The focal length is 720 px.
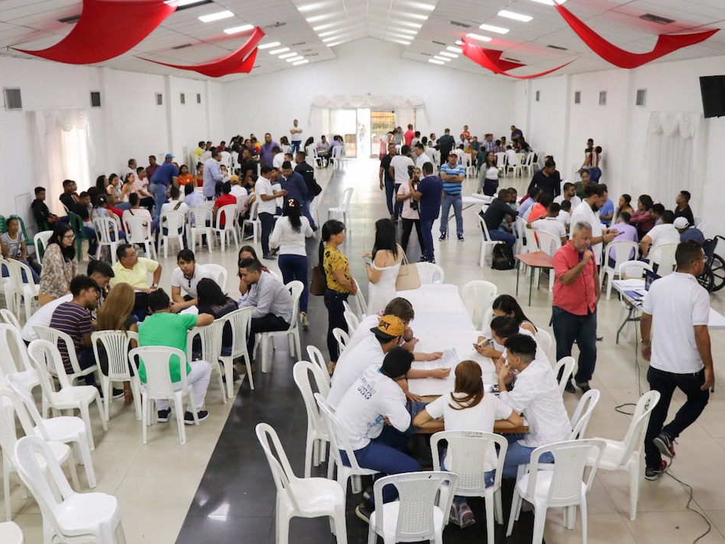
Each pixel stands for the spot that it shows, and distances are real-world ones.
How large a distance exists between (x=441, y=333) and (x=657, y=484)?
5.55 feet

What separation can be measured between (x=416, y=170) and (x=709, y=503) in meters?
7.65

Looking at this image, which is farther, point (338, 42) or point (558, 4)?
point (338, 42)

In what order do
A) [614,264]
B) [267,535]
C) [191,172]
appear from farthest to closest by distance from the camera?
[191,172]
[614,264]
[267,535]

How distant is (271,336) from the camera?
6432mm

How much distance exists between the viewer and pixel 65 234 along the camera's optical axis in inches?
265

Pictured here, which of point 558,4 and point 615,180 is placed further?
point 615,180

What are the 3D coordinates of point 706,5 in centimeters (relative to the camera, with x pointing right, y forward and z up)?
(321, 664, 248)

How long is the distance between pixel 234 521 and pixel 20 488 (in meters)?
1.37

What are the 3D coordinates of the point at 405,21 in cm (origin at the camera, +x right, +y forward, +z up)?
(104, 1732, 605)

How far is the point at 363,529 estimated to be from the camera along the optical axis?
393cm

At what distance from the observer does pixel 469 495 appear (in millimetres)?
3625

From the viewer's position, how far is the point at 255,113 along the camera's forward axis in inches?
1032

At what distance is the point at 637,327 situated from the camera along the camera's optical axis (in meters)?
6.99

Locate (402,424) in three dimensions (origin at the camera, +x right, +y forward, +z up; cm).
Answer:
(20, 366, -78)

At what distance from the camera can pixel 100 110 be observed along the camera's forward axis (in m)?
14.0

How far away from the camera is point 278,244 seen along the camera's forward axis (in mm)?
7182

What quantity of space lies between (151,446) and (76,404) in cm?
57

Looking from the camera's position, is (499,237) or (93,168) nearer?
(499,237)

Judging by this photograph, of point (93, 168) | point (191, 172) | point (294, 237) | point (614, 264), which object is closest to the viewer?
point (294, 237)

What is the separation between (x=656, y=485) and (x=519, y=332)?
125 cm

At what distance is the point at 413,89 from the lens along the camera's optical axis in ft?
85.6

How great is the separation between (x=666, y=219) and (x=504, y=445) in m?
5.56
